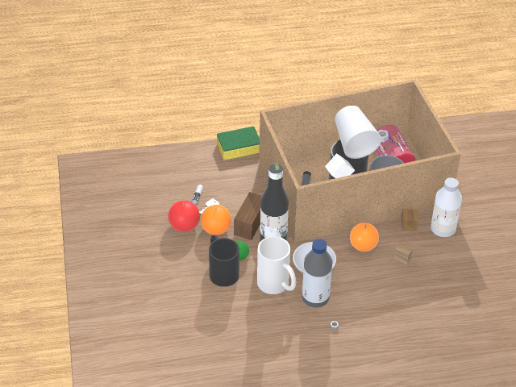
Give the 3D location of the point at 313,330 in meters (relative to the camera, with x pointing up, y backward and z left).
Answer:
(-0.287, -2.583, -0.115)

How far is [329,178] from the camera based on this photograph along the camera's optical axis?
9.361ft

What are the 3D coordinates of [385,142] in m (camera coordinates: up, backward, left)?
(0.119, -2.878, -0.298)

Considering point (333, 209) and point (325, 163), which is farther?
point (325, 163)

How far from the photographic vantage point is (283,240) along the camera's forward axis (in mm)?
2611

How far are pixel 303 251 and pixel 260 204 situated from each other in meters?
0.146

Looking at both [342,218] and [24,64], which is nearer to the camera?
[342,218]

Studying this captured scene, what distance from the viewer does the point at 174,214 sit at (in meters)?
2.730

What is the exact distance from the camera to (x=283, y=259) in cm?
257.5

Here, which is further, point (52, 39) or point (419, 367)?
point (52, 39)

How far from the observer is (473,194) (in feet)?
9.394

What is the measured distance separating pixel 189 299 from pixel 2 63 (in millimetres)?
1805

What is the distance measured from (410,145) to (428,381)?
0.684 metres

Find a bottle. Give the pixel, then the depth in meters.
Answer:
[317,275], 2.550 meters

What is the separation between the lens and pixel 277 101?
4.043 m

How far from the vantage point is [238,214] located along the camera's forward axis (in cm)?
273.8

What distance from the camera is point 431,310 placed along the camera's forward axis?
2625 mm

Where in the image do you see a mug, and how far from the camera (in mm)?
(223, 261), 2602 mm

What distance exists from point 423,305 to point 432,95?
1560mm
